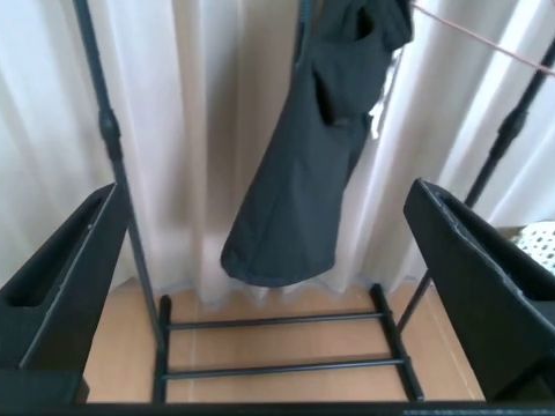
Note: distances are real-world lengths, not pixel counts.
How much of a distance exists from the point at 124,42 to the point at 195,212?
0.477m

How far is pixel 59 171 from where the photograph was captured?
925 millimetres

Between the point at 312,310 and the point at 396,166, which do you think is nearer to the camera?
the point at 396,166

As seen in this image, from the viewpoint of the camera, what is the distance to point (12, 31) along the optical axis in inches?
27.01

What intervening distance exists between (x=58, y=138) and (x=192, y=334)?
76.6 centimetres

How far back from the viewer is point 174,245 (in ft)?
3.893

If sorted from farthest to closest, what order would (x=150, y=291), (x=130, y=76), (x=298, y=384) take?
(x=298, y=384), (x=150, y=291), (x=130, y=76)

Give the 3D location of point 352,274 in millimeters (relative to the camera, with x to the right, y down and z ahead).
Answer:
(259, 237, 1370)

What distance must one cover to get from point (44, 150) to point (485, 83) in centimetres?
104.2

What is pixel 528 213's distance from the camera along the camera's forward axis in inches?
48.89

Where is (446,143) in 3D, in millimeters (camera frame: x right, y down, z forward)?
(419, -160, 984)

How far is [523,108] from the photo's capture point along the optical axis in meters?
0.724

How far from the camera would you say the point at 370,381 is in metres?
1.211

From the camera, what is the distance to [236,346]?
1.252 meters

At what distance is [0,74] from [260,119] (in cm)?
57.4

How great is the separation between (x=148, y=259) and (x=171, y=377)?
1.231ft

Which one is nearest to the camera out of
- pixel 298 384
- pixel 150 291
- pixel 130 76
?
pixel 130 76

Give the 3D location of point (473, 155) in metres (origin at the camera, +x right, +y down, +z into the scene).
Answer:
(0.528, -0.143, 1.074)

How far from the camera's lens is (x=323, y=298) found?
1.420 m

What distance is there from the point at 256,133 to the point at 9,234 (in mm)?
869

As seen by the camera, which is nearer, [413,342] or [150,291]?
[150,291]

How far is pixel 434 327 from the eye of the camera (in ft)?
4.555

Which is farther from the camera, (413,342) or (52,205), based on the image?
(413,342)
